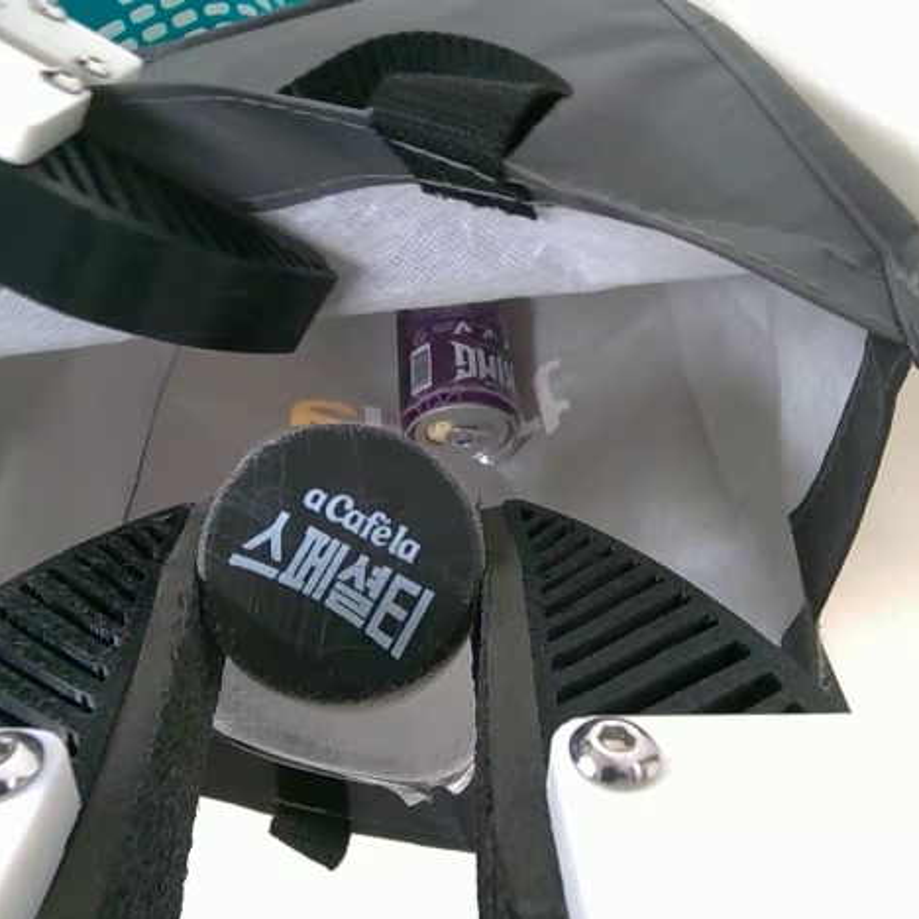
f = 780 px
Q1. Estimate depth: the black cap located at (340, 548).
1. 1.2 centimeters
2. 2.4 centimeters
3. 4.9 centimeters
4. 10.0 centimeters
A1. 4.

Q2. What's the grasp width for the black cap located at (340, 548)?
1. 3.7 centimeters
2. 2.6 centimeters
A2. 1.

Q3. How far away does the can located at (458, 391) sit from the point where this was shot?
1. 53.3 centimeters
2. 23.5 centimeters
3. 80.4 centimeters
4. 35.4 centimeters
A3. 4.

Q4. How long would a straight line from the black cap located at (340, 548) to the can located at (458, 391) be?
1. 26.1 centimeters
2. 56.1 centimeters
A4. 1.

